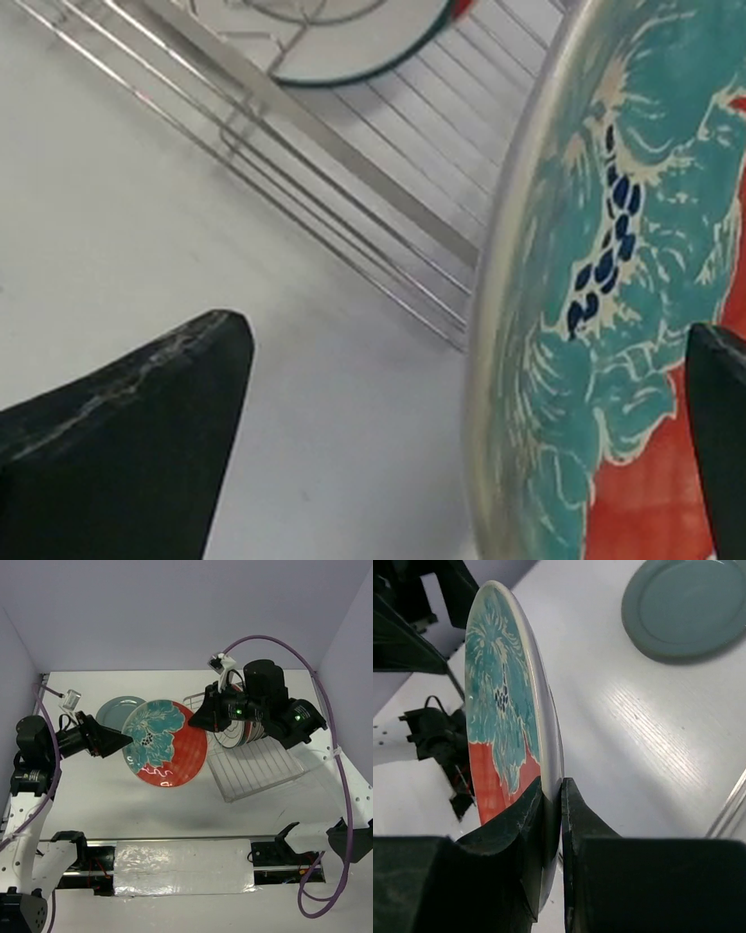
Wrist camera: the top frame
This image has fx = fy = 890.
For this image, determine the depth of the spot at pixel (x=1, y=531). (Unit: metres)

0.084

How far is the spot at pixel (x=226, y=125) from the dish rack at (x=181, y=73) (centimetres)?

3.9

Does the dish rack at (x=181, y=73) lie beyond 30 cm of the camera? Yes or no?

Yes

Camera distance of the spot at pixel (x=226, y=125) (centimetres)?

53.9

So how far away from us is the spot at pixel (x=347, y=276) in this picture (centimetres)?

54.7

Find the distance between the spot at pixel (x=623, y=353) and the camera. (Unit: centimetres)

20.4

